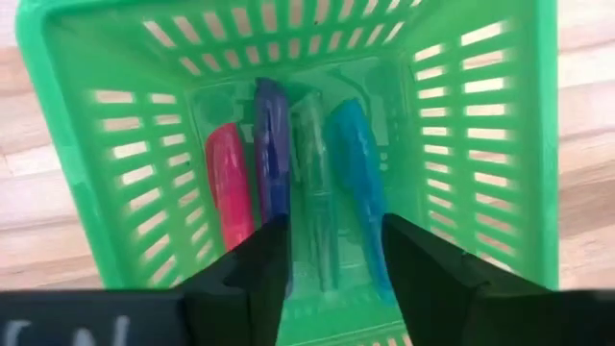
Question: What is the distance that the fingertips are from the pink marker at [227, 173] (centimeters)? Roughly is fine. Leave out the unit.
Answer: 5

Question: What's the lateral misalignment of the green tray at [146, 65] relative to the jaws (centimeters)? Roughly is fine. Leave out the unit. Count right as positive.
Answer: -6

